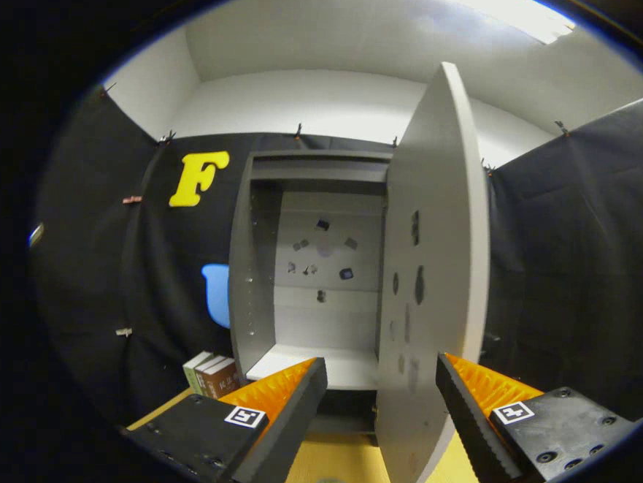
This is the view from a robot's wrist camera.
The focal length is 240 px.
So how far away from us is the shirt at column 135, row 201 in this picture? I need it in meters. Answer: The camera can't see the shirt from here.
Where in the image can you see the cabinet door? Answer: column 435, row 276
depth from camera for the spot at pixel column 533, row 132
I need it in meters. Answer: Around 1.210 meters.
